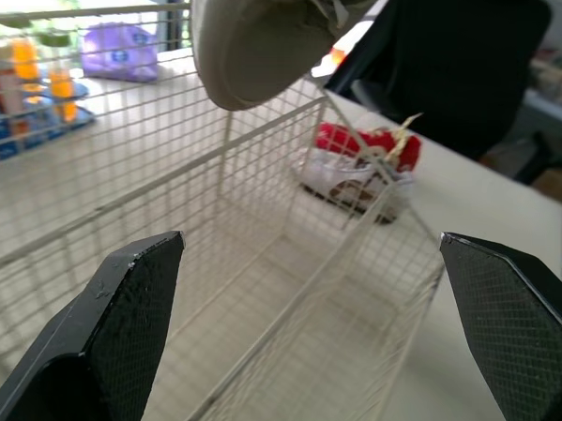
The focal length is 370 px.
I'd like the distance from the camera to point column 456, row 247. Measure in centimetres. Point column 456, row 247 sits about 9.4 centimeters away.
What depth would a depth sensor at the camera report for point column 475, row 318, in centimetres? Somewhere near 8.4 centimeters.
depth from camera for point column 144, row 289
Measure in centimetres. Approximately 7.4 centimeters.
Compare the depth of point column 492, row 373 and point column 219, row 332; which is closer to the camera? Point column 492, row 373 is closer to the camera.
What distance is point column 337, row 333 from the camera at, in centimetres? Depth: 34.0 centimeters.
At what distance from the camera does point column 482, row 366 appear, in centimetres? That's 8.1 centimeters.
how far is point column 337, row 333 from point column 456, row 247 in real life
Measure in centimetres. approx 26.7 centimeters
